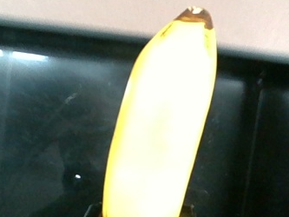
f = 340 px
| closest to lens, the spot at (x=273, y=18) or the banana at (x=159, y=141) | The banana at (x=159, y=141) |
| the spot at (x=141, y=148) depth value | 12.7 cm |
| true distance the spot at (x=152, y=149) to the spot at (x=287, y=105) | 17.1 cm |
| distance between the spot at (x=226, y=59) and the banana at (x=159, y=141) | 14.5 cm |
